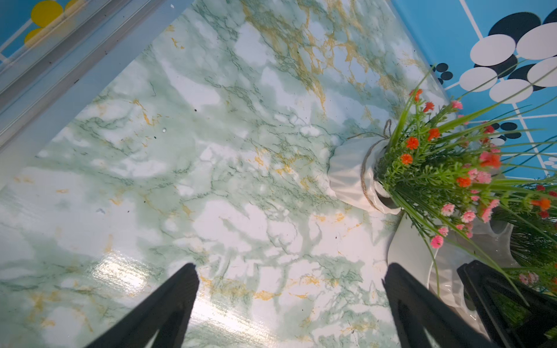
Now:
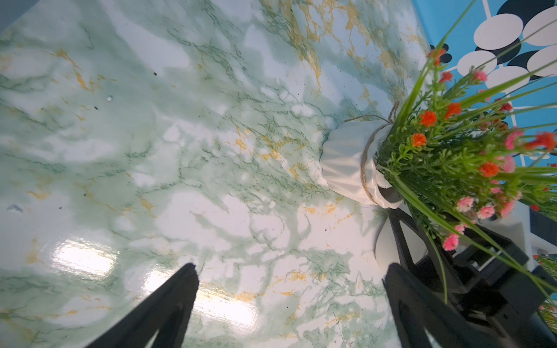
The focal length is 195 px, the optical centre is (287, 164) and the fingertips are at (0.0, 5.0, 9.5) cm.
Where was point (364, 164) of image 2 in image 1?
[363, 174]
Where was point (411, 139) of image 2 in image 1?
[401, 159]
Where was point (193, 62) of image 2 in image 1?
[222, 99]
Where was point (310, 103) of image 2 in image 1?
[316, 124]
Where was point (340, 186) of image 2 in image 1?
[345, 195]
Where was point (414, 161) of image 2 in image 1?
[405, 174]
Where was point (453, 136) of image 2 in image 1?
[439, 153]
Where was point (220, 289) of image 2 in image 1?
[242, 286]
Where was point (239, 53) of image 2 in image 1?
[257, 89]
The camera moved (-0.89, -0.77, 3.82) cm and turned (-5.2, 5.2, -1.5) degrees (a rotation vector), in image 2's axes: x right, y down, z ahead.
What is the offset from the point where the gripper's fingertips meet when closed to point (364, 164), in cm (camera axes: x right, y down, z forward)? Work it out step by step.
Same point in image 1: (363, 174)
Lens distortion: small
With the camera's turn undone = (363, 174) rotated by (5.2, -5.2, 1.5) degrees = (343, 158)
Shift in x = 343 - 364 = -21 px
Pixels from centre = 343 - 287 = 56 px
Depth = (focal length * move right - pixels from centre * move ahead) / shift = (195 * (-0.89) - 56 * 3.82) / (-21) = (-173.55 - 213.92) / (-21) = -387.47 / (-21) = 18.5 cm
Right of the camera = (x - centre x) * depth / focal length = (364 - 287) * 18.5 / 195 = 7.3 cm
Down from the camera = (y - centre y) * depth / focal length = (164 - 164) * 18.5 / 195 = 0.0 cm
Offset = (right, down, depth) - fingertips = (7.3, 0.0, 18.5) - (0.0, 5.0, 9.5) = (7.3, -5.0, 9.0) cm
Is that point where the fingertips would close? no
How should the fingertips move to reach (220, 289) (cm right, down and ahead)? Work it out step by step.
Same point in image 1: (242, 286)
Lens distortion: small
With the camera's turn undone = (242, 286) rotated by (5.2, -5.2, 1.5) degrees = (223, 264)
Shift in y = 264 - 289 = -25 px
Pixels from centre = 264 - 164 = 100 px
Depth = (focal length * move down - pixels from centre * move ahead) / shift = (195 * (-0.77) - 100 * 3.82) / (-25) = (-150.15 - 382) / (-25) = -532.15 / (-25) = 21.3 cm
Right of the camera ≈ -7.4 cm
Down from the camera ≈ 12.9 cm
Offset = (right, down, depth) - fingertips = (-7.4, 12.9, 21.3) - (0.0, 5.0, 9.5) = (-7.4, 7.9, 11.8) cm
Is that point where the fingertips would close? no
